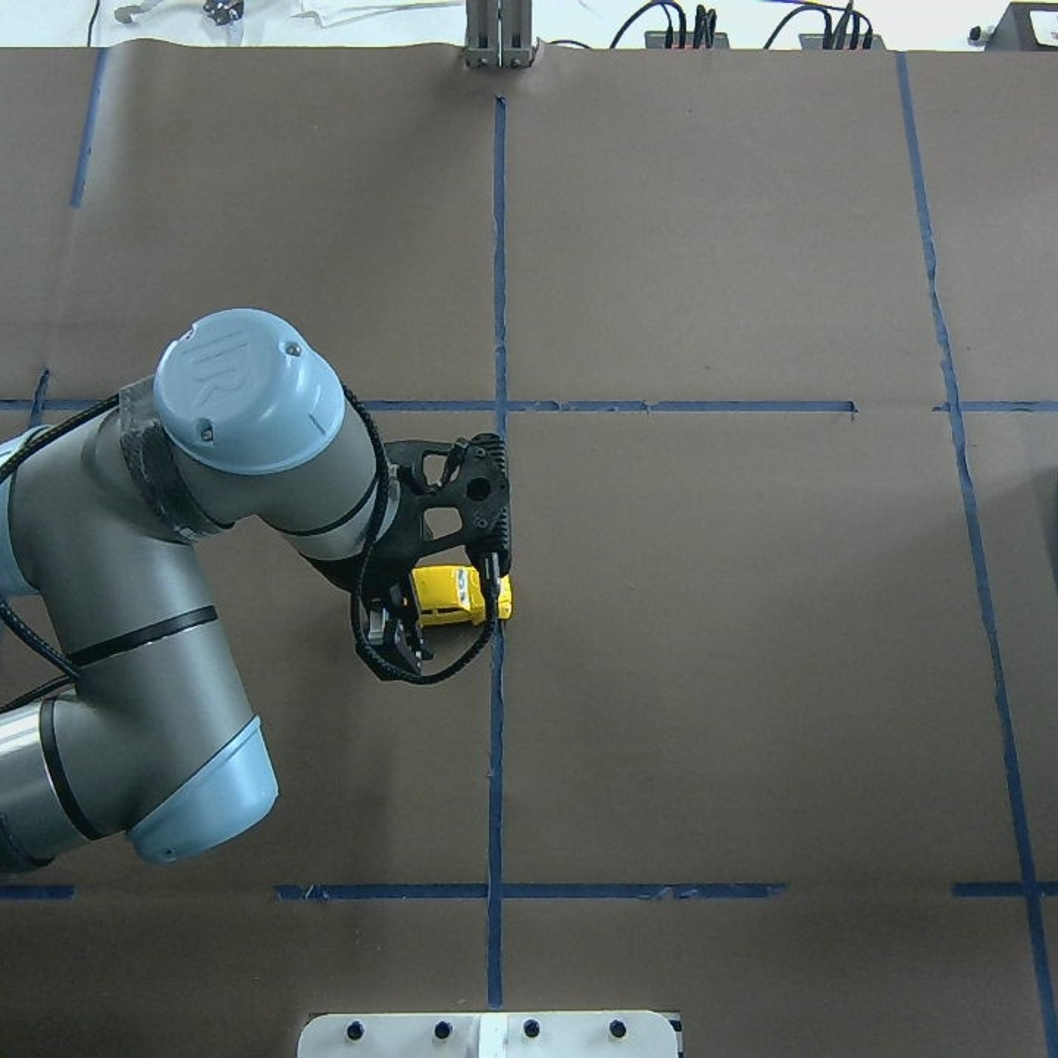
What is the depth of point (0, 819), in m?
0.473
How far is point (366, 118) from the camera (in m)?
1.012
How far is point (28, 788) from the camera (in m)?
0.476
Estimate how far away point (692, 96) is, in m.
1.025
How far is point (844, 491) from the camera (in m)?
0.871
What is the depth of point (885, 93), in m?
1.025
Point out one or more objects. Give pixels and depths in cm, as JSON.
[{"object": "aluminium frame post", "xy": [498, 34], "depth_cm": 99.0}]
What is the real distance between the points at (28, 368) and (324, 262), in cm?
27.5
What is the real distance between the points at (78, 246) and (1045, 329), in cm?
88.8
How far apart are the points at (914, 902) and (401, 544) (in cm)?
47.7
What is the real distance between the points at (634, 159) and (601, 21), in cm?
31.4
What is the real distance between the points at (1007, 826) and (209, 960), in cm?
59.8
